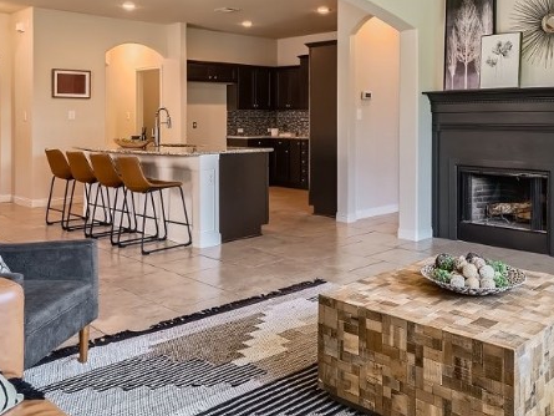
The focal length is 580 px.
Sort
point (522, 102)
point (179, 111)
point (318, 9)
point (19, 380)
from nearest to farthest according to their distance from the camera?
point (19, 380) < point (522, 102) < point (318, 9) < point (179, 111)

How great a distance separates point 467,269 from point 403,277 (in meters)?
0.37

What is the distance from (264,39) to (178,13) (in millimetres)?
2490

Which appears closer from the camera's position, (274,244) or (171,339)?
(171,339)

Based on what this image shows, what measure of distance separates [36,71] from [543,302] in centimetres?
745

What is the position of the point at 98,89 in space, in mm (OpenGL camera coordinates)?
(-2439, 1752, -8643)

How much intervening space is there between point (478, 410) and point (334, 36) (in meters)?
7.95

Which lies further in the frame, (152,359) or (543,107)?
(543,107)

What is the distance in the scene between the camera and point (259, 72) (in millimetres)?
10052

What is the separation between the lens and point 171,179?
229 inches

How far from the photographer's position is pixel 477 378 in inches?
75.5

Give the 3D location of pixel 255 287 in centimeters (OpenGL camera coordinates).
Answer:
(-10, -51, -419)

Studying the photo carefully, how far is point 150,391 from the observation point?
2.72 m

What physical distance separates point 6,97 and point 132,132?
2449 mm

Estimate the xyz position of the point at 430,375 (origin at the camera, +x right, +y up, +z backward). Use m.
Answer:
(0.55, -0.57, -2.07)

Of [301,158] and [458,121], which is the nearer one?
[458,121]

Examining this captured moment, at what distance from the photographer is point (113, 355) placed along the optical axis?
3.13 m

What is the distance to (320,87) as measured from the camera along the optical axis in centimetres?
707

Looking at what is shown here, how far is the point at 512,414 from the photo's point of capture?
6.02 feet

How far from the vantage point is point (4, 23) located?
27.6 ft

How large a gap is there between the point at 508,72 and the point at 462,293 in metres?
3.08

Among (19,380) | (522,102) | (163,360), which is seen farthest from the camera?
(522,102)

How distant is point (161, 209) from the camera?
5.95 metres
